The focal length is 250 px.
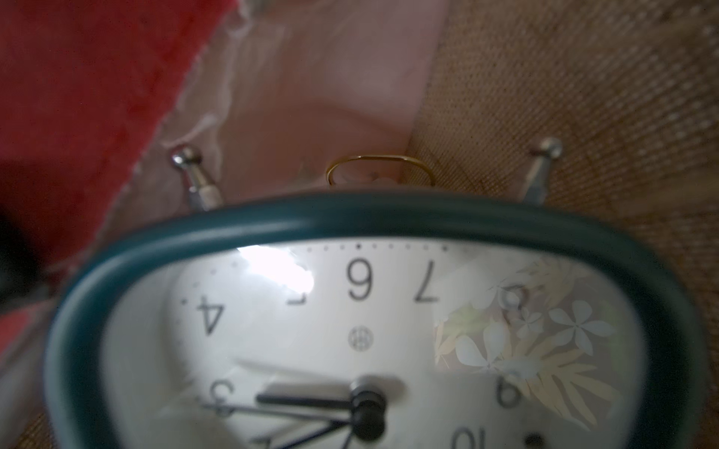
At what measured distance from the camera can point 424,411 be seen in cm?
4.0

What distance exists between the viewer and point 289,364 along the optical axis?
4.1 centimetres

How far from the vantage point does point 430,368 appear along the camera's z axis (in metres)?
0.040

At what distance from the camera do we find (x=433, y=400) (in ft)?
0.132

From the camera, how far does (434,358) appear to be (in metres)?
0.040

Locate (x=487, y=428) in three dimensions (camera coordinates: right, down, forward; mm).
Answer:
(22, 33, 43)

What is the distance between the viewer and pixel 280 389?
4.1 cm

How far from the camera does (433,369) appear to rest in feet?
0.131

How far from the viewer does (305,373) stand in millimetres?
41

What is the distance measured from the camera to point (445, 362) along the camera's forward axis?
0.131 ft
